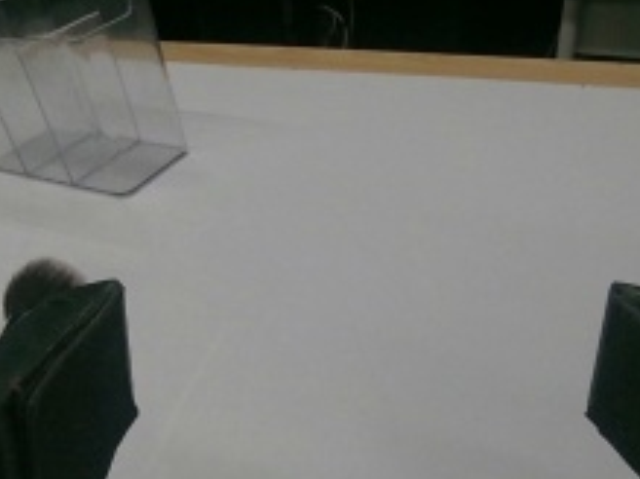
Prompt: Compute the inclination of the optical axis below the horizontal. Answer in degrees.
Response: 34°.

